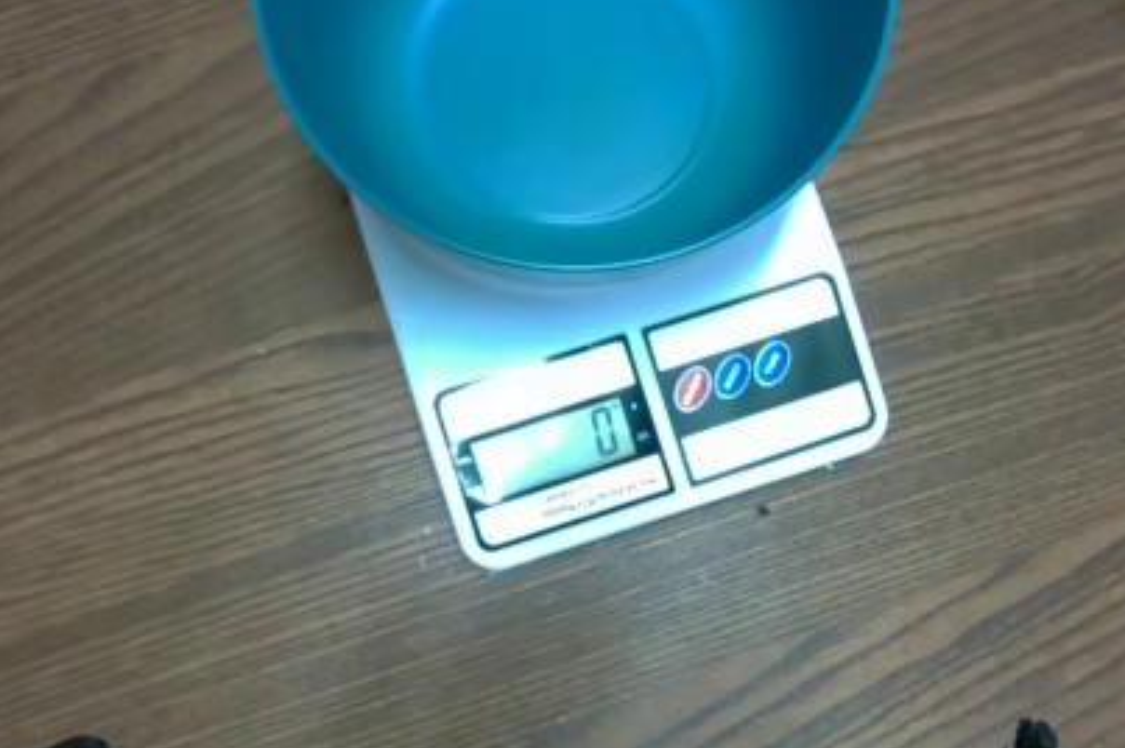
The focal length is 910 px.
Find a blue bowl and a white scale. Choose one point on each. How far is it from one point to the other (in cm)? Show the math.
Blue bowl: pixel (579, 115), depth ≈ 29.6 cm
White scale: pixel (640, 389), depth ≈ 30.3 cm
Gap in the image plane ≈ 9.1 cm
Depth gap = 30.3 − 29.6 = 0.7 cm
Distance = √(gap in the image plane² + depth gap²) = √(9.1² + 0.7²) = 9.1 cm
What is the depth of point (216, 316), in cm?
32.4
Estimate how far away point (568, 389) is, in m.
0.302
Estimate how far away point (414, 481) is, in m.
0.318
